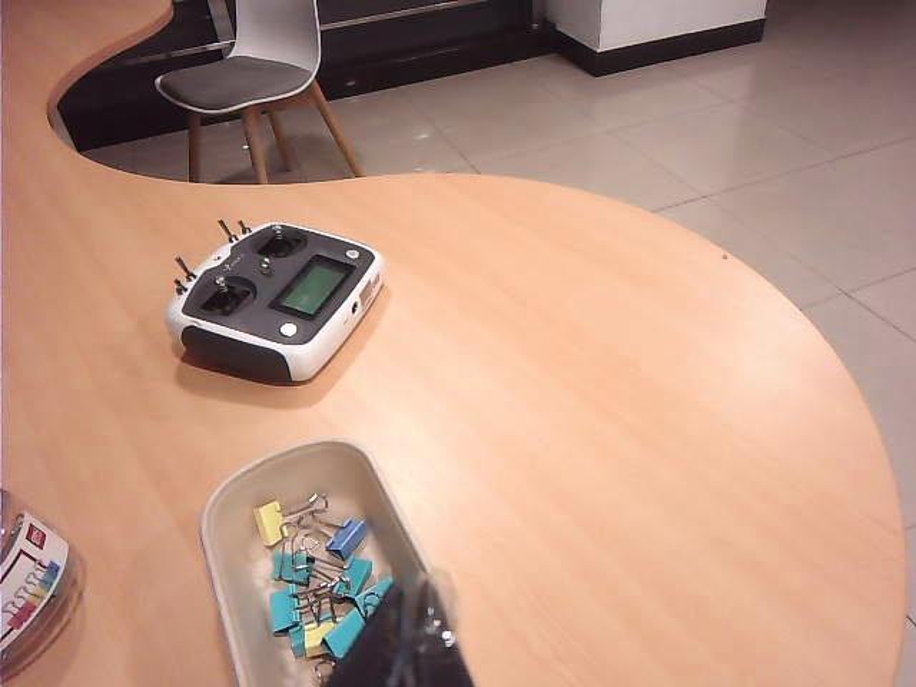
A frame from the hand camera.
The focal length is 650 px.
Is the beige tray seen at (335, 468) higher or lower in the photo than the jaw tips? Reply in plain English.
The beige tray seen at (335, 468) is higher in the photo.

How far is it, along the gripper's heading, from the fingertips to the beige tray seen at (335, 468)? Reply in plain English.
Approx. 275 mm.

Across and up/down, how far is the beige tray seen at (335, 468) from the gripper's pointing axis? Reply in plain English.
Move the gripper 88 mm left and 230 mm down.

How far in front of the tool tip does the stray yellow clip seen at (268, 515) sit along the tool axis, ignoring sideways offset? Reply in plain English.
That'd be 248 mm.

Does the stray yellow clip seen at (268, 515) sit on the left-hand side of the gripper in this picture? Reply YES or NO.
YES

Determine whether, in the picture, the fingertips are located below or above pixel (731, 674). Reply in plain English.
The fingertips appear above pixel (731, 674) in the picture.

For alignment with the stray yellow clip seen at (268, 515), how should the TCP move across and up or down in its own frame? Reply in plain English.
You'd move 129 mm left and 248 mm down.

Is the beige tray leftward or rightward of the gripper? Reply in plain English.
Going by the photo, left.

